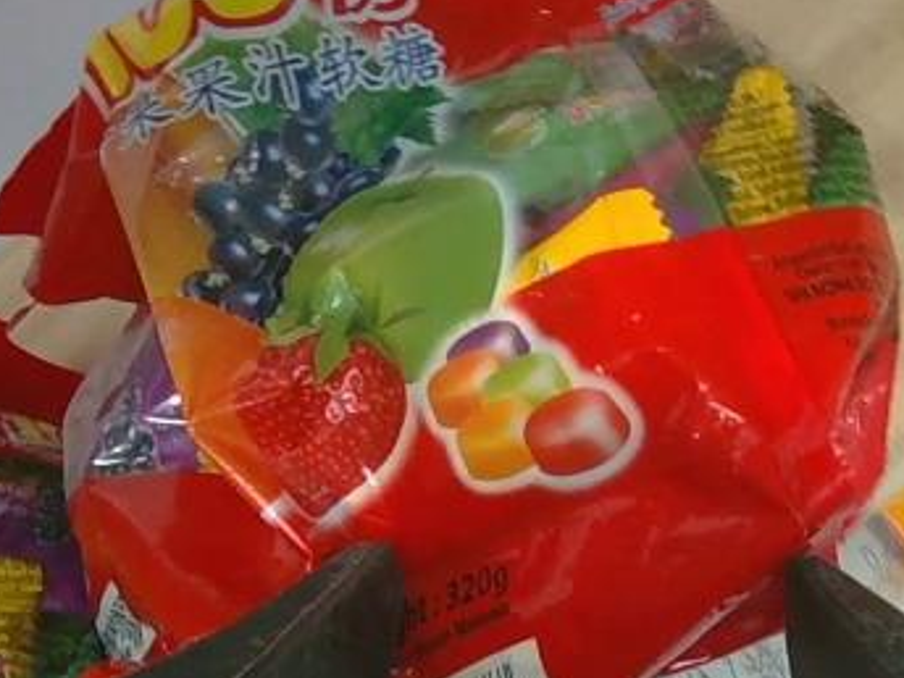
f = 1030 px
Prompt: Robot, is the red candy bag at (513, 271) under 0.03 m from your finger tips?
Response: No

